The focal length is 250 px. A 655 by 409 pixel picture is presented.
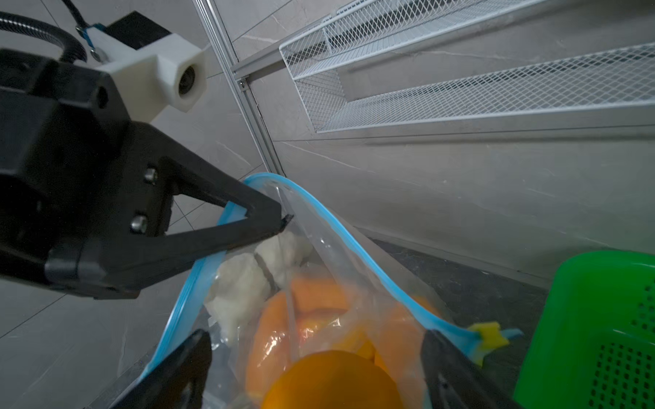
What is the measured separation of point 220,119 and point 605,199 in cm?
73.0

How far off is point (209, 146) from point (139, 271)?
1.996ft

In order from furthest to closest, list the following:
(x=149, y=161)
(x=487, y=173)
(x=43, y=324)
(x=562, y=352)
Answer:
(x=43, y=324) → (x=487, y=173) → (x=562, y=352) → (x=149, y=161)

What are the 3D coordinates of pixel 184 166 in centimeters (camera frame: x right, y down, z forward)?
(-7.0, -1.7, 11.7)

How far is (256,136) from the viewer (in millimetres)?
706

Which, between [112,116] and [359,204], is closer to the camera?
[112,116]

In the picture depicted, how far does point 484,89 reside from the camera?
0.284 metres

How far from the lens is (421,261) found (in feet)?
1.601

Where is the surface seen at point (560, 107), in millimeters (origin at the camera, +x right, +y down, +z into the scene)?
(184, -72, 199)

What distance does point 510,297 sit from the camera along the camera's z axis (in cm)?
38.3

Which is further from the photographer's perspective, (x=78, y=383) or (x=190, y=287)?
(x=78, y=383)

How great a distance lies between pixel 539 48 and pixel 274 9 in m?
0.434

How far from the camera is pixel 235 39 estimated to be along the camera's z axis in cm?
58.5

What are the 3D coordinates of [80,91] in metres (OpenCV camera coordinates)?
(-0.087, -0.037, 0.082)

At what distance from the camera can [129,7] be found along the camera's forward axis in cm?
48.0

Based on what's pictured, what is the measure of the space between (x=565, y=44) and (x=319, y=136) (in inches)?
16.23

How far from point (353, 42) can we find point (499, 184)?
0.971ft

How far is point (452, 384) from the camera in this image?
76mm

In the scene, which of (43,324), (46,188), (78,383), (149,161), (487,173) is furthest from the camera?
(78,383)

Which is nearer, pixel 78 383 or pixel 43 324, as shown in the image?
pixel 43 324

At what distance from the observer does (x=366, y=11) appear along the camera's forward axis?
339 mm

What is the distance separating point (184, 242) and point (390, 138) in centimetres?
41.2

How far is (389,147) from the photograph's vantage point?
0.465 metres
